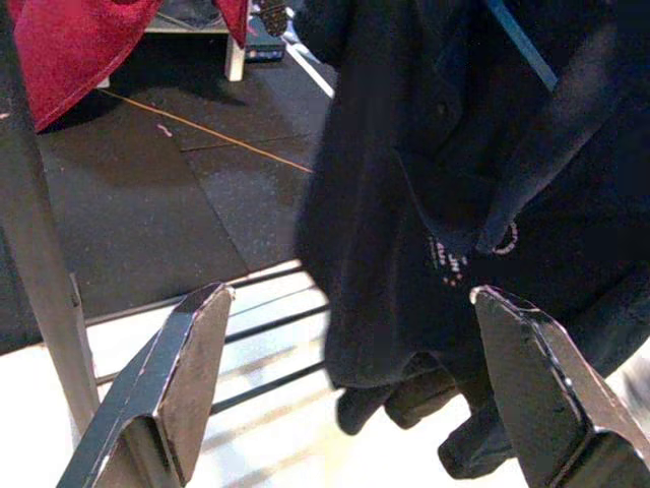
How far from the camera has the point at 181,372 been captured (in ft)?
0.248

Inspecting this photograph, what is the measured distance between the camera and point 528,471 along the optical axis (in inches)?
3.13

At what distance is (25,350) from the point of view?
2.497 ft

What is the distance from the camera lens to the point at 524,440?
3.22 inches

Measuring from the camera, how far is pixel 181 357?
76 mm

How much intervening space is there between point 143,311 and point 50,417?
0.234 meters

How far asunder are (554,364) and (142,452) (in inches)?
2.89

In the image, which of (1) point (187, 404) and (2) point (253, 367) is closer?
(1) point (187, 404)

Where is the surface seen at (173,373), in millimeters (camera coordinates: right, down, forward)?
(-27, 23, 73)

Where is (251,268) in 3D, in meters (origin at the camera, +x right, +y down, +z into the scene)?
(-0.181, 0.070, 1.007)

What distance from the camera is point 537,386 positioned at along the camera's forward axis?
7.9cm

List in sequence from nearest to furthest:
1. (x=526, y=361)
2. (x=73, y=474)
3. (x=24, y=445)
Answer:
1. (x=73, y=474)
2. (x=526, y=361)
3. (x=24, y=445)

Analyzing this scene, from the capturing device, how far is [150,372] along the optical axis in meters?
0.073

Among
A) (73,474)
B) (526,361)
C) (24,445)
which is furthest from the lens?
(24,445)

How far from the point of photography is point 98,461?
0.060 metres

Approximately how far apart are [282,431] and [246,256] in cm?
41.3

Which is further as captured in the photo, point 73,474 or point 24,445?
point 24,445

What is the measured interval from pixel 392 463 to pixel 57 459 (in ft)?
1.980

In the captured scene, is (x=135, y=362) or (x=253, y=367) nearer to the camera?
(x=135, y=362)

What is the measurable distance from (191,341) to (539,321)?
0.232 feet

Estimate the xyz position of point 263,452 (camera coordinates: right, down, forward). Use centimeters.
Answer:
(-11.8, 40.1, 77.9)

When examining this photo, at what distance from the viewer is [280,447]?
2.600 ft

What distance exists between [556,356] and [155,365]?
7.4cm
